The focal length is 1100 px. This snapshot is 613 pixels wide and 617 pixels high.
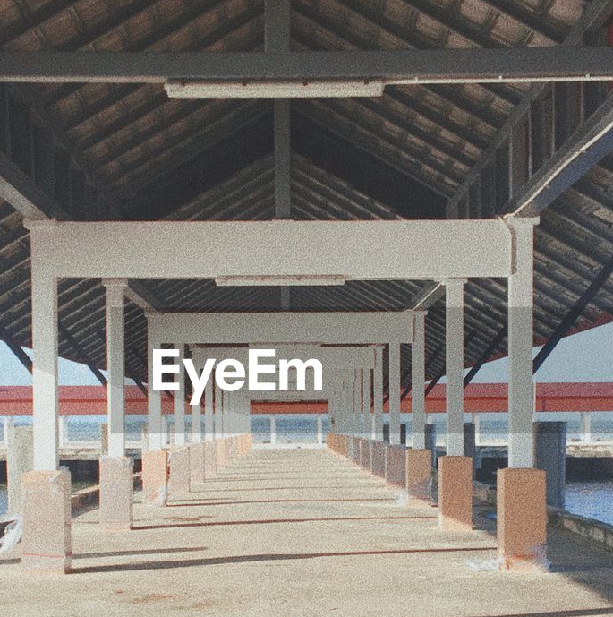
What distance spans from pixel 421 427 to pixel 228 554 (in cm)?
1201

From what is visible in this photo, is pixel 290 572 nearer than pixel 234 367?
Yes

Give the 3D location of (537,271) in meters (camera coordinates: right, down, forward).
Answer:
(4.67, -0.73, 22.53)

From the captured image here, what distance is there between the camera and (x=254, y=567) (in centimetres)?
1393

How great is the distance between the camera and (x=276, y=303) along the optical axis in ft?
97.1

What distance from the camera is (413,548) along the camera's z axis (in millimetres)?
15994

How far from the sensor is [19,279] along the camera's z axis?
22190 millimetres

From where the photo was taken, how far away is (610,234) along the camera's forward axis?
16.5 m

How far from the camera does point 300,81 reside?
31.3 feet

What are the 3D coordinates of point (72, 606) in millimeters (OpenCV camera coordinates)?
(-2422, 3077, 11192)

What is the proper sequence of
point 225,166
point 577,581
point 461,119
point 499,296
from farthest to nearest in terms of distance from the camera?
point 499,296 > point 225,166 > point 461,119 > point 577,581

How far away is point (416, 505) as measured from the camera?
23.4 m

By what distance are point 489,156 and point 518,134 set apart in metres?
1.45

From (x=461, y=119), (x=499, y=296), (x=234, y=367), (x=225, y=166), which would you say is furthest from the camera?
(x=234, y=367)

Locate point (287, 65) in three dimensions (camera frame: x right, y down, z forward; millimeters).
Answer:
(-160, -2026, 9369)

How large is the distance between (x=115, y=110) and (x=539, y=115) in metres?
5.52

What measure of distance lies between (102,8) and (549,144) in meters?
5.05

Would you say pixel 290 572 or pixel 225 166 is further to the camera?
pixel 225 166

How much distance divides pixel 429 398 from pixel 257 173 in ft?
103

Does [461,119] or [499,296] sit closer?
[461,119]

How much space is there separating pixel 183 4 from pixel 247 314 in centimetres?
1502

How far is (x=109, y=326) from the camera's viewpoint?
20061mm

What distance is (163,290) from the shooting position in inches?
1033
